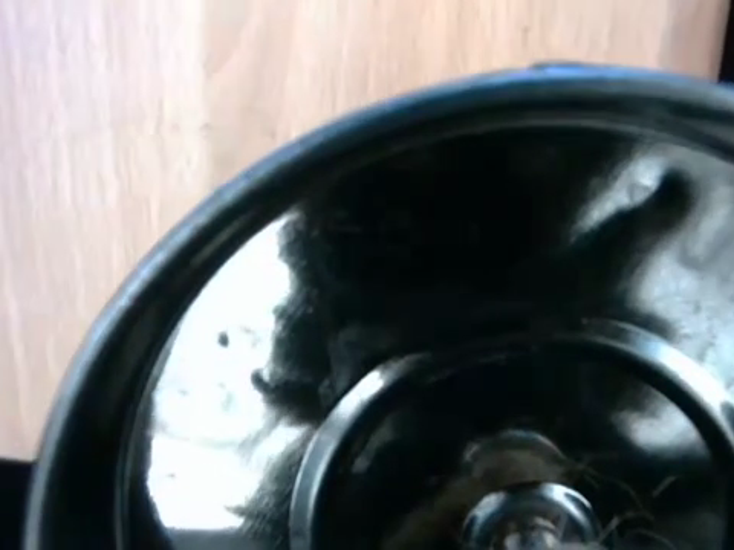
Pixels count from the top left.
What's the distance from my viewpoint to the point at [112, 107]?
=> Approx. 13.7 cm.
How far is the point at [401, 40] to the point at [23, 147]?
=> Approx. 10.6 cm.
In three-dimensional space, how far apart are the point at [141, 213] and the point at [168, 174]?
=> Approx. 1.4 cm.
